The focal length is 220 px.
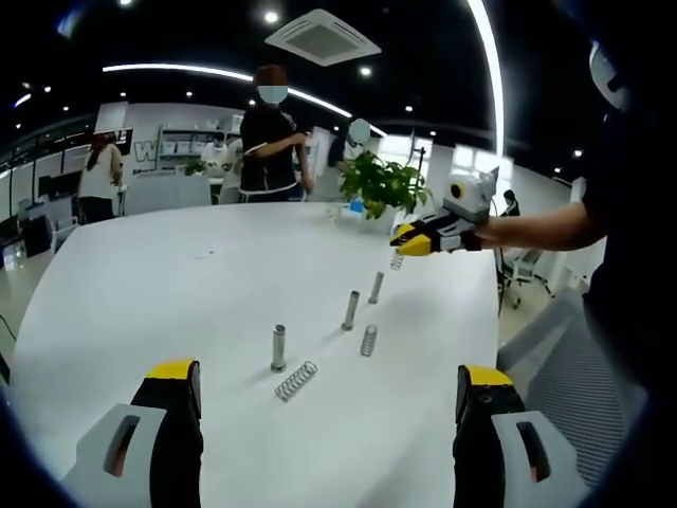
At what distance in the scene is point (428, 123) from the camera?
3.982 metres

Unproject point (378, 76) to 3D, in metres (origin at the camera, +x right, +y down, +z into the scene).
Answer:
(0.801, -3.443, 3.055)

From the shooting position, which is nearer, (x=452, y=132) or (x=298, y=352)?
(x=298, y=352)

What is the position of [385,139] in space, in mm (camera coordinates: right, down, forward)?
(1330, -3231, 5171)

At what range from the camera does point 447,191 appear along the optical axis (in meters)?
0.319

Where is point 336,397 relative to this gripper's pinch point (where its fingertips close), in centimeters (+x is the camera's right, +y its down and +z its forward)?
(-0.2, 7.8, 8.0)

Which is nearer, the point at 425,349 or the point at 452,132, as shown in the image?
the point at 425,349

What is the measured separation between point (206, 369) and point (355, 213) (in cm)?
122.8

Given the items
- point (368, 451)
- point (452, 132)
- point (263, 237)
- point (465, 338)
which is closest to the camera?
point (368, 451)

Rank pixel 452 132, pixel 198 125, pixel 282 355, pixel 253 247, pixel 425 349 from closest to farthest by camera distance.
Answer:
pixel 282 355 → pixel 425 349 → pixel 253 247 → pixel 198 125 → pixel 452 132

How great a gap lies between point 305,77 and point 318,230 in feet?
14.852

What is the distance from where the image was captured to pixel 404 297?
0.421m

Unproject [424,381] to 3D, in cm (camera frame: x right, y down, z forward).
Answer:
(10.7, 14.3, 22.4)

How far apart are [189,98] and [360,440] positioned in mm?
5667

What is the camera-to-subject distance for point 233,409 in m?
0.157

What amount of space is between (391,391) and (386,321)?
0.138 meters

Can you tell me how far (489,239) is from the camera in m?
0.316

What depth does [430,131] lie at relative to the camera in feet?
14.628

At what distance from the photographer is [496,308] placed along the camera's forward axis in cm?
42.6

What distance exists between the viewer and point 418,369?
243mm

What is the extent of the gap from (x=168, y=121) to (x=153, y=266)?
5.039 meters

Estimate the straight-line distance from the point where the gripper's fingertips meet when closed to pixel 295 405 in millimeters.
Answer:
108

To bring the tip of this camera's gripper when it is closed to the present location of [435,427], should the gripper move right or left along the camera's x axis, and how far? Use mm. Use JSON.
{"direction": "right", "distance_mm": 97}

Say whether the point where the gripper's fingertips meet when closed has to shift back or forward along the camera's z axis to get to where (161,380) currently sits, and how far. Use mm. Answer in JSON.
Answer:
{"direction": "back", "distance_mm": 57}

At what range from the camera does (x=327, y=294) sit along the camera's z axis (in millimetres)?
389

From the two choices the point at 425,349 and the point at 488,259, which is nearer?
the point at 425,349

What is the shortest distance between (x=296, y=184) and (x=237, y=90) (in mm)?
4402
